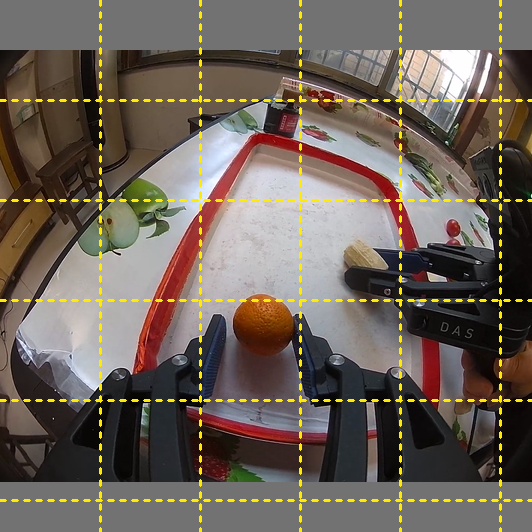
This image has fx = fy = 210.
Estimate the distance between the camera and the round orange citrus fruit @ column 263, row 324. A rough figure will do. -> ~11 cm
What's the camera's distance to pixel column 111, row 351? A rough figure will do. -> ~10 cm
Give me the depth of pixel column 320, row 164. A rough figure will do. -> ~26 cm
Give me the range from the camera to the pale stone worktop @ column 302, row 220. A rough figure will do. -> ~20 cm
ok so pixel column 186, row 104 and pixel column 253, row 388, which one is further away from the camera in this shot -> pixel column 186, row 104
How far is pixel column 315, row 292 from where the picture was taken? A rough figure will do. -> ~16 cm
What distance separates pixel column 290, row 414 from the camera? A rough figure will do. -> ~11 cm
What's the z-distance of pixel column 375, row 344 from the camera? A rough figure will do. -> ~14 cm
